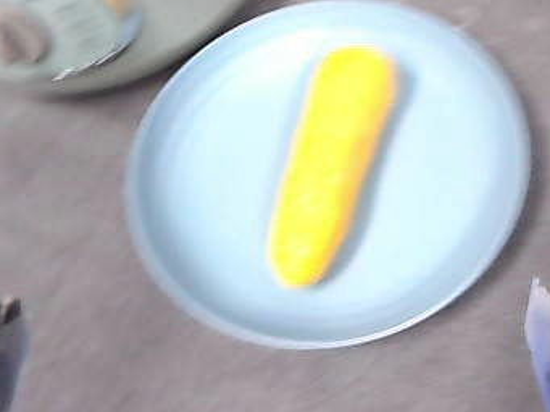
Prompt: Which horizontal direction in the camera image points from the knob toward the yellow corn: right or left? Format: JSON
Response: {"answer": "right"}

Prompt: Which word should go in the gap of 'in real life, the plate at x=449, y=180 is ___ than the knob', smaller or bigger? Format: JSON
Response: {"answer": "bigger"}

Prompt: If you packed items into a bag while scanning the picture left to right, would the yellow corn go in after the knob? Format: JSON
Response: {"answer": "yes"}

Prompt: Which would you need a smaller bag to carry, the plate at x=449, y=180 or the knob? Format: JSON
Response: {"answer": "the knob"}

